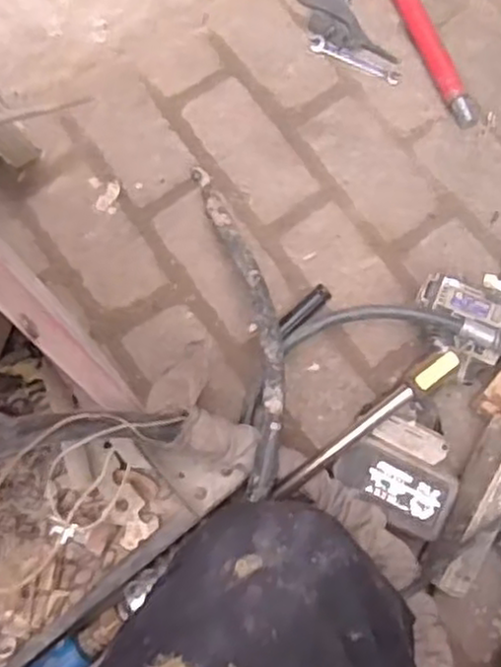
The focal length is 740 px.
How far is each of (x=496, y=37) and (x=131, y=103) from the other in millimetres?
447

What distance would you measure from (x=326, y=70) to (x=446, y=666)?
2.141 feet

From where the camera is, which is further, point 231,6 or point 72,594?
point 231,6

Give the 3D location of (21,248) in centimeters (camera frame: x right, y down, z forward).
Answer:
(-25.0, -9.4, 83.0)

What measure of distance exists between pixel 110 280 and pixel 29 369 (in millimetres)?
160

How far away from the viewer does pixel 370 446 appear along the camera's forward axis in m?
0.69

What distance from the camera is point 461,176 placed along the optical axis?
0.83 m

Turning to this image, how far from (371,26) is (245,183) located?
254mm

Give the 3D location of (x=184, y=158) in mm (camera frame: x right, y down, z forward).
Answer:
(-74, -201, 849)

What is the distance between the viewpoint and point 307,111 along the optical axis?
0.86 m

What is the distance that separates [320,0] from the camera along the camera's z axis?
87.6 cm

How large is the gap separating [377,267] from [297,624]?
45.5 centimetres

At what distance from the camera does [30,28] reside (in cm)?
89.2

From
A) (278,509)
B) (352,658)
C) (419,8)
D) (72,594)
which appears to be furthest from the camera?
(419,8)

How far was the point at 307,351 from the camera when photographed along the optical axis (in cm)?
78.6

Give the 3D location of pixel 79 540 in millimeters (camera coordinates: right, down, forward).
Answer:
(-144, 175, 643)

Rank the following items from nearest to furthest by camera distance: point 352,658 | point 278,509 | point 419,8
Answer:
point 352,658 < point 278,509 < point 419,8

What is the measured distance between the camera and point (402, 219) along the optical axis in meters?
0.82

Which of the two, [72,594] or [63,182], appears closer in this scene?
[72,594]

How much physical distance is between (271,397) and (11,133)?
15.03 inches

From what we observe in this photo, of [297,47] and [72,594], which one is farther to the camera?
[297,47]

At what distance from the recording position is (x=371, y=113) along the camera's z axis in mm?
860

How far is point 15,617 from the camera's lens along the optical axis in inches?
25.13
